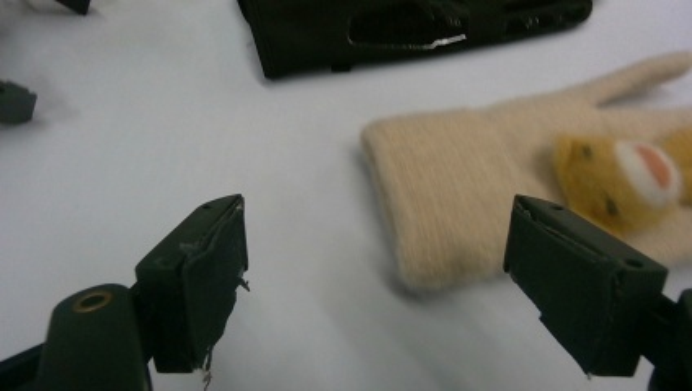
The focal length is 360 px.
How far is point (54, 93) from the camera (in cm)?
18.6
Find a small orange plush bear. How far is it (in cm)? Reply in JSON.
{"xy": [624, 176], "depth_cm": 11.7}
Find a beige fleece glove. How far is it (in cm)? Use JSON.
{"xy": [454, 158], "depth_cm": 13.8}
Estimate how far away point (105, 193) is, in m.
0.15
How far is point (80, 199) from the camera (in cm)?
15.2
